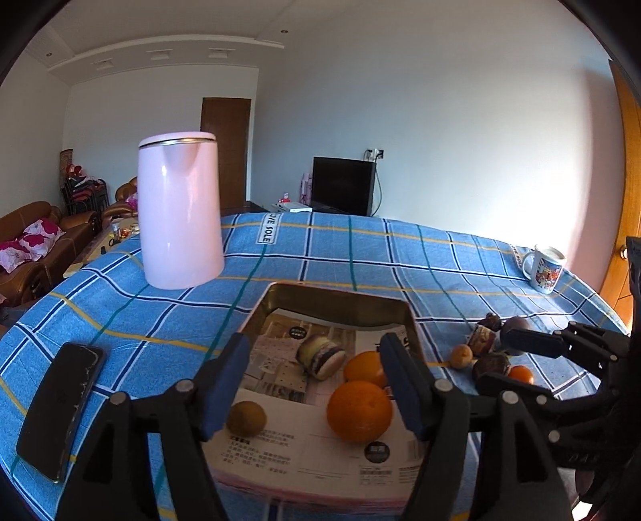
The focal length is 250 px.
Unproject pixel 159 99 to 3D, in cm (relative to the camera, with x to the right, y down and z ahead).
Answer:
(-247.2, -279.8, 257.6)

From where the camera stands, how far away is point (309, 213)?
491mm

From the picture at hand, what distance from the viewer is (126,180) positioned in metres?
2.859

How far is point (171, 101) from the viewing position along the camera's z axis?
271.4 centimetres

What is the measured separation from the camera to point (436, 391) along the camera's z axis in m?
0.069

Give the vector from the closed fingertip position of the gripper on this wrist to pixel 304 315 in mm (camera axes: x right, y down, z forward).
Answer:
(-10, 12, 144)

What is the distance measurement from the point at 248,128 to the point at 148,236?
4.401 metres

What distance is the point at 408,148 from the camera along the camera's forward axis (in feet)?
4.681

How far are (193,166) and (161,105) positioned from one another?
13.744 ft

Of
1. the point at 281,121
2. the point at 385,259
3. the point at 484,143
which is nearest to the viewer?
the point at 385,259

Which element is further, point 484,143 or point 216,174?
point 484,143

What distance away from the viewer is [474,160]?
1054 mm

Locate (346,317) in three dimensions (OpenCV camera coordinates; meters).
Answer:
(0.036, 0.048, 0.266)

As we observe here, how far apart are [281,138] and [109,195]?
2905 mm

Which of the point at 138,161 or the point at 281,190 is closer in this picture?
the point at 138,161

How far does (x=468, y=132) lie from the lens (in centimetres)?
102.7

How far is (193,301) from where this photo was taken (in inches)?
11.18

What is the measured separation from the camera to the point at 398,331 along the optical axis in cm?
24.2

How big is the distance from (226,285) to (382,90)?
1912 millimetres

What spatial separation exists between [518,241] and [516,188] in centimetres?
28.3

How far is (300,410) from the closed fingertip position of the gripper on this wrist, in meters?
0.080

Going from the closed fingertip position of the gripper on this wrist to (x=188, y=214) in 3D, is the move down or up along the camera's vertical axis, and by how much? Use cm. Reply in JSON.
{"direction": "up", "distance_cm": 11.4}

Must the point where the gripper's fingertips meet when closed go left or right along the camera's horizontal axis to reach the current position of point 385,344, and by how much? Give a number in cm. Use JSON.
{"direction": "right", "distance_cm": 3.4}

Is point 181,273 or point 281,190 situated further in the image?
point 281,190

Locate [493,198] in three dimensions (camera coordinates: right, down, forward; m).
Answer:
(0.983, -0.414, 1.027)

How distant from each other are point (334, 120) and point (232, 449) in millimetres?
2447

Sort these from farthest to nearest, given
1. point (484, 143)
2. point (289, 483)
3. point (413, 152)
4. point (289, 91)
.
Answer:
point (289, 91), point (413, 152), point (484, 143), point (289, 483)
